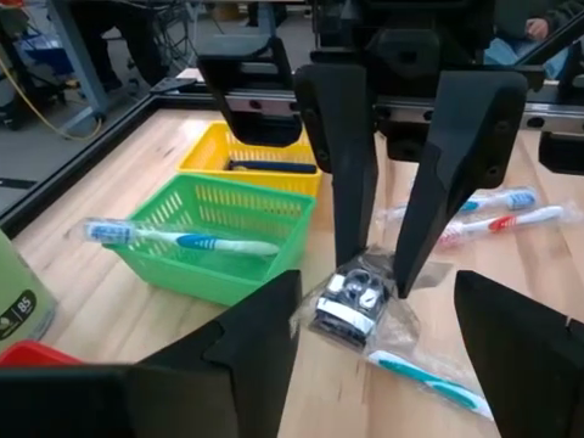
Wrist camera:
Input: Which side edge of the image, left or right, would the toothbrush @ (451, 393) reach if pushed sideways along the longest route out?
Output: Left
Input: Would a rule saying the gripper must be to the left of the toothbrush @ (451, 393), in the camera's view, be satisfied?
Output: Yes
